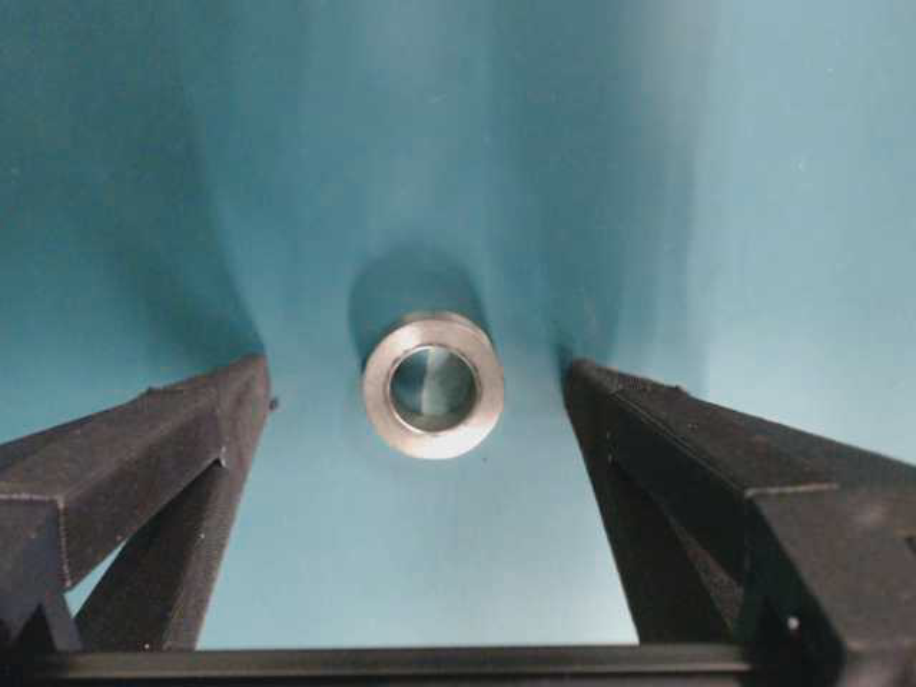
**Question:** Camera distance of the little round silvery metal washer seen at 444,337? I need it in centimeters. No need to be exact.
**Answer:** 16 centimeters

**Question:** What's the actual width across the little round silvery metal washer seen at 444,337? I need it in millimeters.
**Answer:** 25 millimeters

